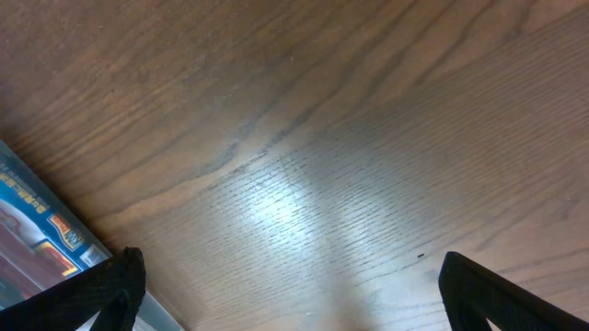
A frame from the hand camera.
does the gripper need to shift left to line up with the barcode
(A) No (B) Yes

B

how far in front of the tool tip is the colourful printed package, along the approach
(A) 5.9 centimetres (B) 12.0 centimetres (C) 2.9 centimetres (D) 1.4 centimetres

B

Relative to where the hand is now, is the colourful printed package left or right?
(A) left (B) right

A

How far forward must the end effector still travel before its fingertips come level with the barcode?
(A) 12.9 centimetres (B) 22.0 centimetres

A

